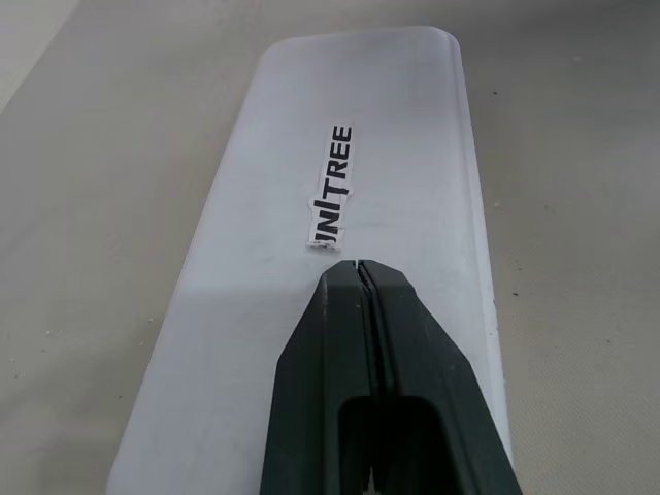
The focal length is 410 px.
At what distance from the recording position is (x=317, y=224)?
111mm

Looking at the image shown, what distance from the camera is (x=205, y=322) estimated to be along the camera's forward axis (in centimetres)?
10.2

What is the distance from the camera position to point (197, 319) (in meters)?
0.10

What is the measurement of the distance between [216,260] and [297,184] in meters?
0.03

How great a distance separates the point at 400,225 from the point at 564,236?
59 millimetres

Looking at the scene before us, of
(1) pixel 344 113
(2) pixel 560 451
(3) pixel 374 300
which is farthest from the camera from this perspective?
(1) pixel 344 113

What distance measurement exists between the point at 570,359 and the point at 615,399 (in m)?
0.01

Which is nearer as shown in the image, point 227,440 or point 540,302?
point 227,440

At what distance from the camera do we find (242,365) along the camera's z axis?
9.2 centimetres

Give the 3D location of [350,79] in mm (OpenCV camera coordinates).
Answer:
(7, -59, 141)

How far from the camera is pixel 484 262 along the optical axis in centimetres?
10.3

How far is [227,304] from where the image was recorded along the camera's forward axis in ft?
0.34

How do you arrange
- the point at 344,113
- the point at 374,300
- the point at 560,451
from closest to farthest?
the point at 374,300
the point at 560,451
the point at 344,113

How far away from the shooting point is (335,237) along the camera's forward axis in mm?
108

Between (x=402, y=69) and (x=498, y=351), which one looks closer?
(x=498, y=351)

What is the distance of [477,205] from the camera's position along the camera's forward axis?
0.11m

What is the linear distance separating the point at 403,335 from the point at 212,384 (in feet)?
0.16

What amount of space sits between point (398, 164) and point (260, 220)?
0.04 m

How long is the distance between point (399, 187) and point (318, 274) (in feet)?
0.11

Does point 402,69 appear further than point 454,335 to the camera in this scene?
Yes

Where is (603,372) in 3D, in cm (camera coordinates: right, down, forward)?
(7.2, 3.3, 10.7)

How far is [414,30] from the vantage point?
0.485ft

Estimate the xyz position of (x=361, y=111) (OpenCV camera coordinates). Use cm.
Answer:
(1.0, -4.5, 13.2)
